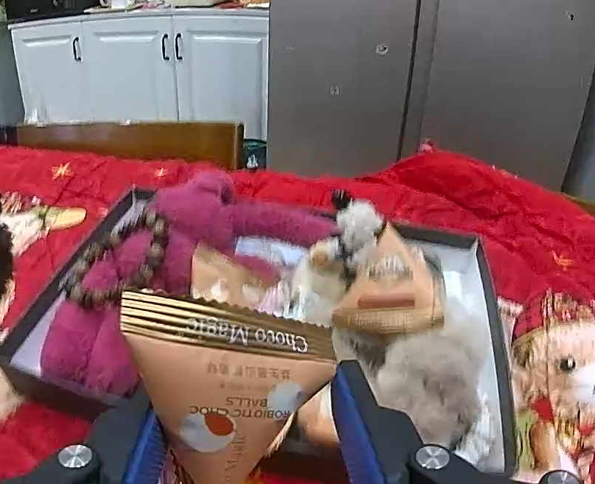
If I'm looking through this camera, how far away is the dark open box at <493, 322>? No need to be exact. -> 290 millimetres
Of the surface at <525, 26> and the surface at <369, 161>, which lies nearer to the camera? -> the surface at <525, 26>
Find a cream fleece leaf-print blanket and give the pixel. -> This image doesn't seem to have a cream fleece leaf-print blanket in it.
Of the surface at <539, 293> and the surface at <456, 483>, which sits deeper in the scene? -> the surface at <539, 293>
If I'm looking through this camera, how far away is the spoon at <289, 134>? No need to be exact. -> This image doesn't seem to have a spoon in it.
